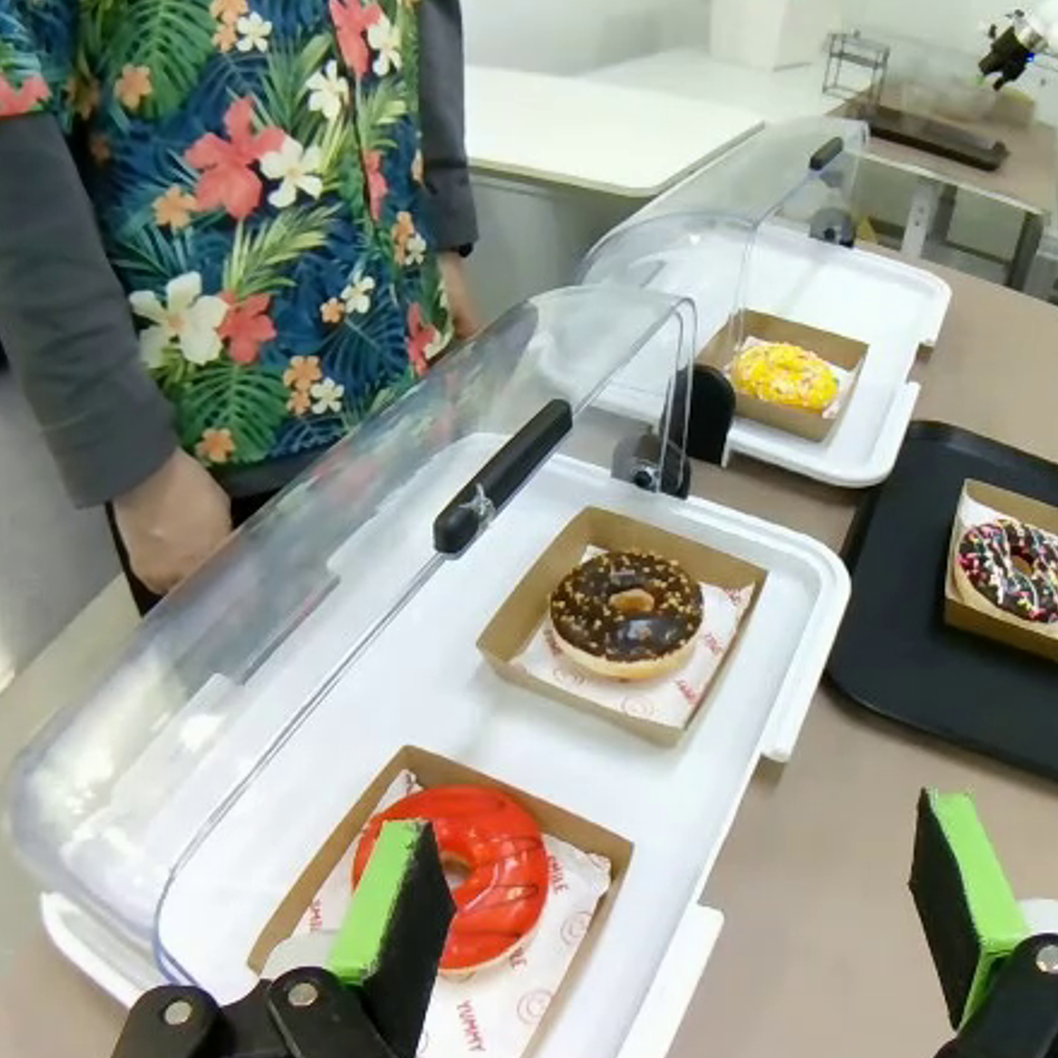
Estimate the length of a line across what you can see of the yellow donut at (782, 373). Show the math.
True size ≈ 9.1 cm
Edges: (734, 365), (838, 384)
Size in the image = √((838 - 734)² + (384 - 365)²) = 106 px
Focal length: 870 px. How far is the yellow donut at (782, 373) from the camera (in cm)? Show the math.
Distance from the camera = focal length · true size / size in the image = 870 · 9.1 / 106 = 74.7 cm
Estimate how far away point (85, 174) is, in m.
0.438
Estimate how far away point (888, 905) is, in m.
0.417
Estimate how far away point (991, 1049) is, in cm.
7.8
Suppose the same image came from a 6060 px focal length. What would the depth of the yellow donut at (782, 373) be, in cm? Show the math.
Distance from the camera = focal length · true size / size in the image = 6060 · 9.1 / 106 = 520.2 cm
